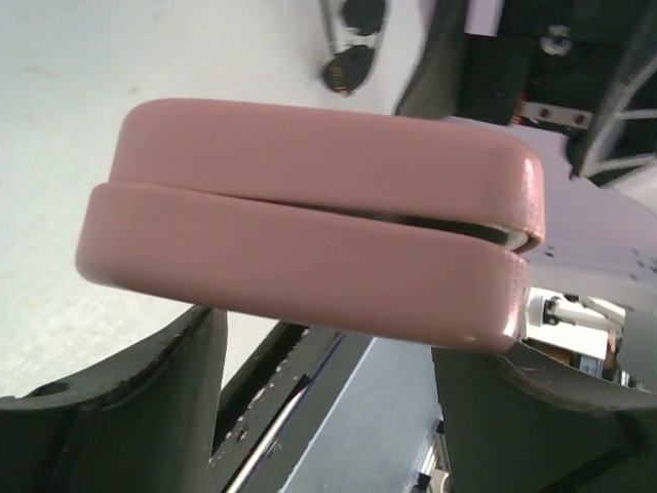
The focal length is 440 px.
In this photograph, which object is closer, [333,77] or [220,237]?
[220,237]

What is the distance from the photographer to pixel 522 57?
251 millimetres

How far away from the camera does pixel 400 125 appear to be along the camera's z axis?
0.248 feet

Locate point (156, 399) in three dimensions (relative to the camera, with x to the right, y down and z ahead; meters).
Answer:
(-0.032, 0.028, 0.081)

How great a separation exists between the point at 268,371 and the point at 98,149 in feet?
0.856

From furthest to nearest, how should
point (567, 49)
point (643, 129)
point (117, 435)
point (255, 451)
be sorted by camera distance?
point (255, 451) → point (567, 49) → point (643, 129) → point (117, 435)

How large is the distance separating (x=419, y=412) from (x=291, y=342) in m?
0.447

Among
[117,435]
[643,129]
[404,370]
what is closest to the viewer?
[117,435]

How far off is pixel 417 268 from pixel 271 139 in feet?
0.108

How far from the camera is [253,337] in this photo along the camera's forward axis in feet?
1.377

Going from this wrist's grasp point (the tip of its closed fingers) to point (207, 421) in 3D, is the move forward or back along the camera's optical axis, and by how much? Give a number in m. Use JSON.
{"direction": "back", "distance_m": 0.037}

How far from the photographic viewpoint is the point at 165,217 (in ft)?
0.239

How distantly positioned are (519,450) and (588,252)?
510 mm

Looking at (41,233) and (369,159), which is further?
(41,233)

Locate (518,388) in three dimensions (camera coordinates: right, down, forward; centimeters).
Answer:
(3.2, 2.4, 7.3)

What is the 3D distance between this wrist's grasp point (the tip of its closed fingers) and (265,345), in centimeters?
30.4

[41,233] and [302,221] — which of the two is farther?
[41,233]

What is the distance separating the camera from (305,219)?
0.235 ft

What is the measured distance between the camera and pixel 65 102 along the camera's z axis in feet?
0.862

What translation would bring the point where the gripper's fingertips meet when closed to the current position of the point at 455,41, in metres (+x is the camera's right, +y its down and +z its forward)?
(0.070, -0.132, 0.094)

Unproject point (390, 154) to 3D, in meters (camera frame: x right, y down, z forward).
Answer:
(0.010, -0.015, 0.074)

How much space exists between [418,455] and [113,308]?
2.335ft

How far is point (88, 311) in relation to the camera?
0.286 meters

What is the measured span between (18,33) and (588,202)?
79.3cm

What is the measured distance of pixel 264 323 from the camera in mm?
434

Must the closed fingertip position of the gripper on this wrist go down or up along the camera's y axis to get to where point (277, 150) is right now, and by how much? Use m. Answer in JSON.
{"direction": "up", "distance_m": 0.035}

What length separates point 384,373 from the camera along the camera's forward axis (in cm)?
67.0
